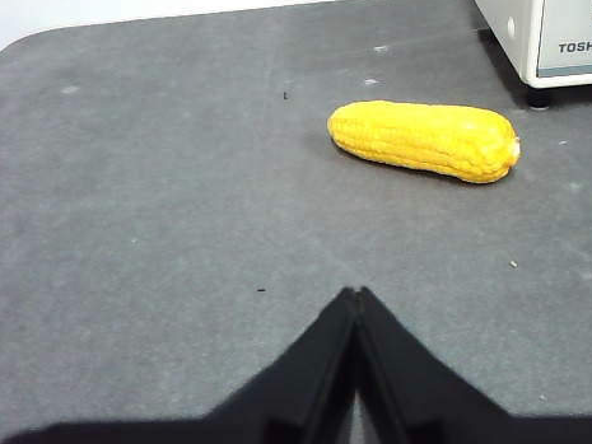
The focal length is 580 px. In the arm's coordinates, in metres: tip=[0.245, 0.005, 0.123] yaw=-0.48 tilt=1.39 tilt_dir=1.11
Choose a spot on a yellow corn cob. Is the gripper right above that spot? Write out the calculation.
Yellow corn cob: pixel (424, 138)
Spot straight below the gripper: below the picture
Error right in the picture ~ 0.037 m
Error up in the picture ~ 0.232 m
Picture right, in the arm's axes = (cos(yaw), sin(yaw)) = (cos(-0.48), sin(-0.48)) = (0.887, -0.462)
Picture up, in the arm's axes = (-sin(yaw), cos(yaw)) = (0.462, 0.887)
Move = error right * picture right + error up * picture up = 0.037 * (0.887, -0.462) + 0.232 * (0.462, 0.887) = (0.140, 0.189) m
New position = tip + move = (0.245, 0.005) + (0.140, 0.189) = (0.385, 0.194) m
Length of the move = sqrt(0.140**2 + 0.189**2) = 0.235 m
Lined up (within 0.02 m)? 0.235 >= 0.02, so no
